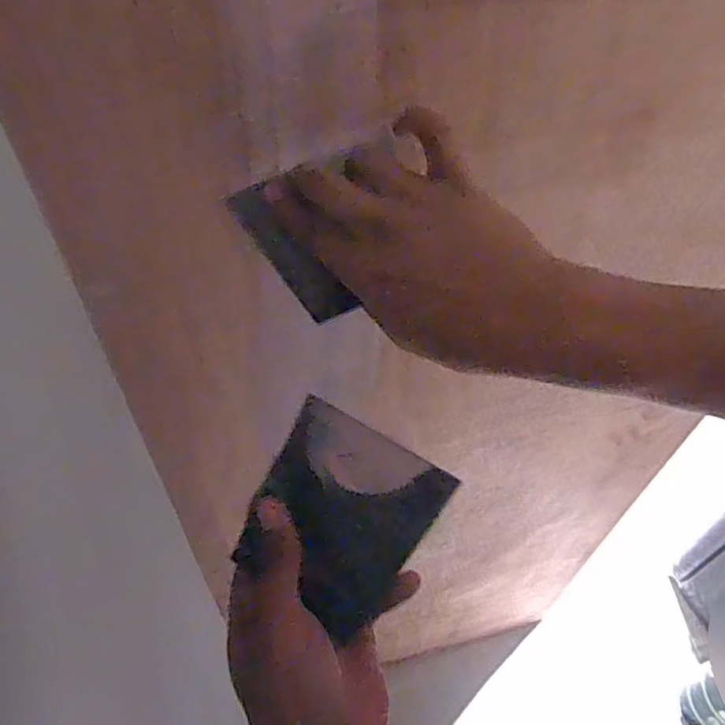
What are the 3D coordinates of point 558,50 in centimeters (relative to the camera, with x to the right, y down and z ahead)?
(11.9, -19.1, 35.2)

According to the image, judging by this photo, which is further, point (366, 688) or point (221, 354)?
point (221, 354)

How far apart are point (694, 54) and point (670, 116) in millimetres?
42

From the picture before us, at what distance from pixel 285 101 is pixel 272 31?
35 millimetres

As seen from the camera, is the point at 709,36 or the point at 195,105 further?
the point at 709,36

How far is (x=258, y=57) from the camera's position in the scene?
30.8cm

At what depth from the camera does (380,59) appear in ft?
1.071

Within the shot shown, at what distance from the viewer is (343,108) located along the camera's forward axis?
33.8 centimetres

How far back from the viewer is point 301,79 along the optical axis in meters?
0.321

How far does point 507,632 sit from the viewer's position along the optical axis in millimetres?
1377

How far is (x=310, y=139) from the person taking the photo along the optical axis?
345mm

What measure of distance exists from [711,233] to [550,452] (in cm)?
35.3

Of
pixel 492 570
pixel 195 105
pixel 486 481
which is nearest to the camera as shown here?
pixel 195 105

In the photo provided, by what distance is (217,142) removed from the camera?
0.333 meters

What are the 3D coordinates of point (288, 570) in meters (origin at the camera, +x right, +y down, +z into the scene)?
(-0.037, 0.104, 0.289)

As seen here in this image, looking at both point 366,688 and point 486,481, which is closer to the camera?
point 366,688

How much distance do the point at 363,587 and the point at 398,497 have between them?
48mm

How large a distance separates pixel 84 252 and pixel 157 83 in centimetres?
11.5

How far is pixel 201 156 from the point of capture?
1.104 ft

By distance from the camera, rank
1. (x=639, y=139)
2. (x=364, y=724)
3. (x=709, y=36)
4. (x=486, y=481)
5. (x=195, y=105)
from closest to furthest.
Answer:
1. (x=364, y=724)
2. (x=195, y=105)
3. (x=709, y=36)
4. (x=639, y=139)
5. (x=486, y=481)

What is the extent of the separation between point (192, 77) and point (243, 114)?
0.106 ft

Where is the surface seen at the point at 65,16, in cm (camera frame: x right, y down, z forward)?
(-13.9, -16.2, 27.1)

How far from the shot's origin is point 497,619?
1.324 metres
